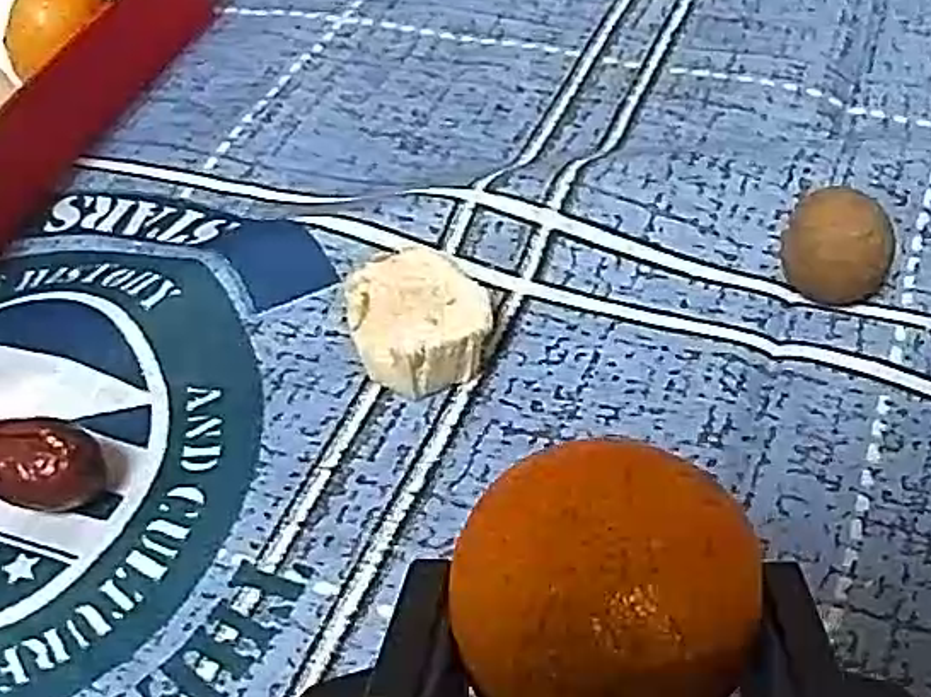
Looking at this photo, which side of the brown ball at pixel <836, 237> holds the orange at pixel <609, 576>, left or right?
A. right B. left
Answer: B. left
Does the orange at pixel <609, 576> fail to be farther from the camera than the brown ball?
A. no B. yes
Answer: B. yes
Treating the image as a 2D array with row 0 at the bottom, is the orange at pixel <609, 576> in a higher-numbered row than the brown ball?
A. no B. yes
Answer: A. no
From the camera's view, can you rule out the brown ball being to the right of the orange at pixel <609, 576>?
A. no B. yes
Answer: A. no
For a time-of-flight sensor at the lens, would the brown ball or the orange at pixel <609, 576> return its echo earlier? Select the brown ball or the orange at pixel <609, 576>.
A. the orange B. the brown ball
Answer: A. the orange
